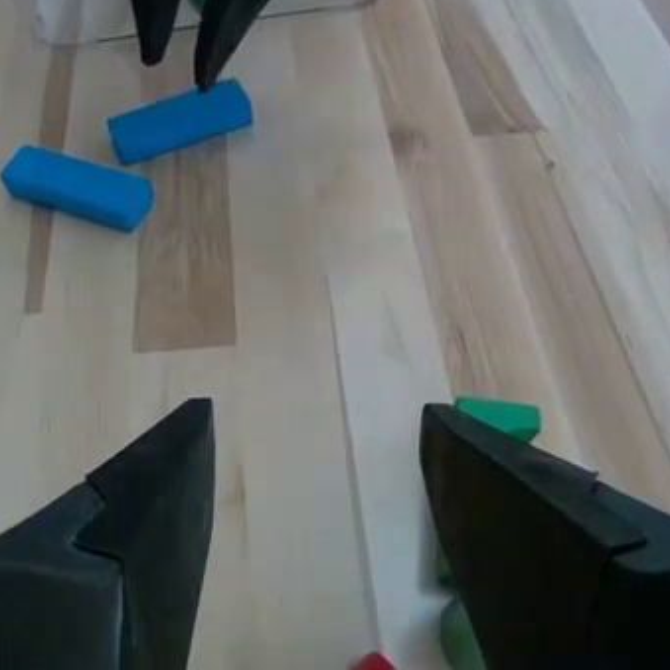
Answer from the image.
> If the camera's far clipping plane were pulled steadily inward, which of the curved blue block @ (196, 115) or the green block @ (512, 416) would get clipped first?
the curved blue block
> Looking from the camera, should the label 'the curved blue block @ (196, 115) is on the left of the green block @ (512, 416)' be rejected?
no
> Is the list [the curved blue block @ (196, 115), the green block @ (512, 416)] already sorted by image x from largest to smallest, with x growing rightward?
no
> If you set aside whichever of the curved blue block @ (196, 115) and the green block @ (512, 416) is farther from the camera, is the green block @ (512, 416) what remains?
yes
